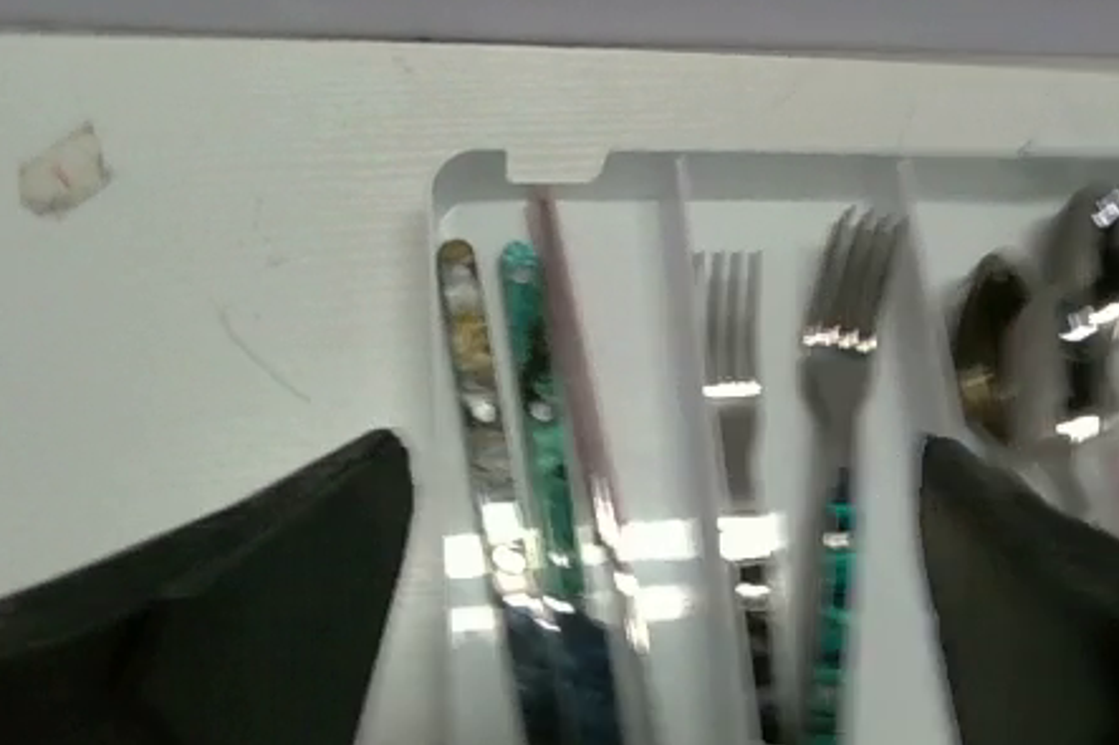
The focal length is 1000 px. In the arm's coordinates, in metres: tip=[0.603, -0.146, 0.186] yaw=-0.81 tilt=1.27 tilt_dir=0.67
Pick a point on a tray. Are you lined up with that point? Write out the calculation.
Tray: pixel (640, 220)
Going straight down, the gripper lands at: (539, 594)
Error right in the picture ≈ 0.027 m
Error up in the picture ≈ 0.127 m
Picture right, in the arm's axes = (cos(yaw), sin(yaw)) = (cos(-0.81), sin(-0.81)) = (0.689, -0.724)
Picture up, in the arm's axes = (-sin(yaw), cos(yaw)) = (0.724, 0.689)
Move = error right × picture right + error up × picture up = 0.027 × (0.689, -0.724) + 0.127 × (0.724, 0.689) = (0.111, 0.068) m
Target = tip + move = (0.603, -0.146) + (0.111, 0.068) = (0.714, -0.078) m
Length of the move = √(0.111² + 0.068²) = 0.130 m
Lined up (within 0.02 m)? 0.130 ≥ 0.02, so no
